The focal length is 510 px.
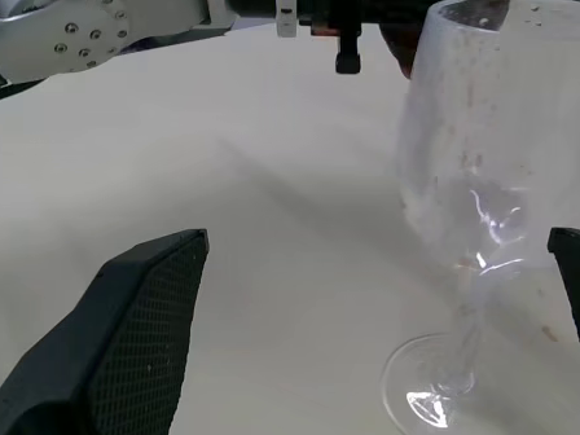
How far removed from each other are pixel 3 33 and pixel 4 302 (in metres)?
0.150

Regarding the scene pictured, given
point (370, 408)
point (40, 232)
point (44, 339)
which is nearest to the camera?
point (44, 339)

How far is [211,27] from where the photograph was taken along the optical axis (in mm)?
258

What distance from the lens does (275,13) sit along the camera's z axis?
24.7cm

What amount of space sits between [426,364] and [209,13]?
201mm

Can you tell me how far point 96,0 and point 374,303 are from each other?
0.657ft

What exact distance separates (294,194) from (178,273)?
284 millimetres

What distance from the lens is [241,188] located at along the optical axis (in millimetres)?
381

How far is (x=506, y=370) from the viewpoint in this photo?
232 millimetres

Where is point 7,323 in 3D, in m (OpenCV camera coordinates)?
(-0.150, 0.056, 0.285)

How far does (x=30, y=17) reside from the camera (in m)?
0.226

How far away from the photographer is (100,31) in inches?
9.57

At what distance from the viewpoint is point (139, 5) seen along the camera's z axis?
0.775 ft

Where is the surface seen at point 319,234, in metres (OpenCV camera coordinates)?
(0.019, 0.011, 0.330)

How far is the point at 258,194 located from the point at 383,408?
0.189 metres

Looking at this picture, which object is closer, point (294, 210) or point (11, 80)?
point (11, 80)

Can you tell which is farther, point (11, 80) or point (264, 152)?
point (264, 152)

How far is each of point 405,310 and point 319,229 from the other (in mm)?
87

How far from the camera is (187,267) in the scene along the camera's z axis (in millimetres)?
92

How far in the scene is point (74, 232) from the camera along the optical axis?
34.8cm

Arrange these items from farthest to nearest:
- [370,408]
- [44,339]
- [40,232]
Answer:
1. [40,232]
2. [370,408]
3. [44,339]

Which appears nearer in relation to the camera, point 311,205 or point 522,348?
point 522,348

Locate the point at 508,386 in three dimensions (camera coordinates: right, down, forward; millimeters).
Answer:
(99, 76, 226)
